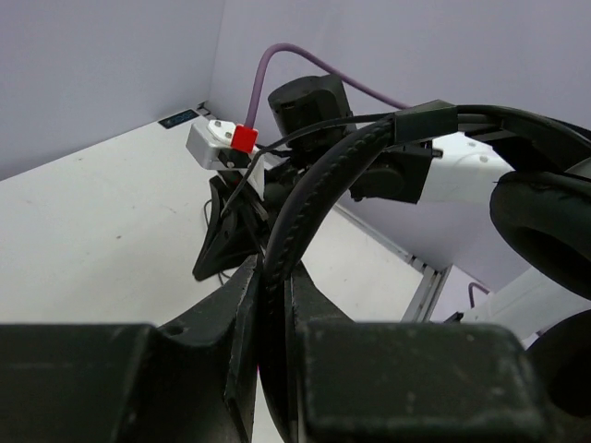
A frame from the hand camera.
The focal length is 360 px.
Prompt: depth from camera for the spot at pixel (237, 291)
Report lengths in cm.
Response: 10.2 centimetres

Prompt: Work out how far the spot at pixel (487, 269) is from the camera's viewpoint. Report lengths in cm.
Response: 79.8 centimetres

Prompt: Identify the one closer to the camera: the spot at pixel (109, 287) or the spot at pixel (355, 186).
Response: the spot at pixel (355, 186)

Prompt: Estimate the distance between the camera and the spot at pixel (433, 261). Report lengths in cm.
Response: 85.3 centimetres

